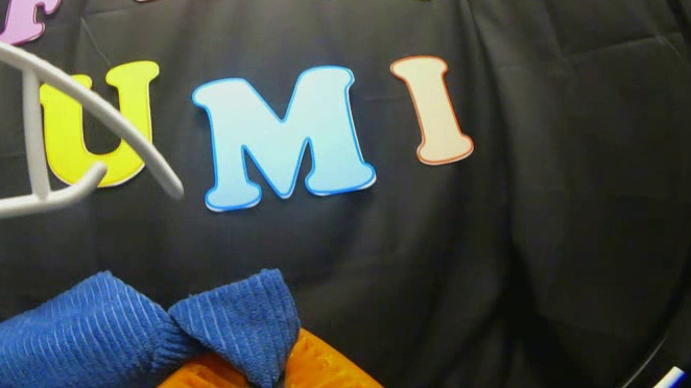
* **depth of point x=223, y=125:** 629 millimetres
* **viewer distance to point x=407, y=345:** 779 millimetres
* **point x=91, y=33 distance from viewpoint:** 529 millimetres
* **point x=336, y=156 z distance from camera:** 702 millimetres
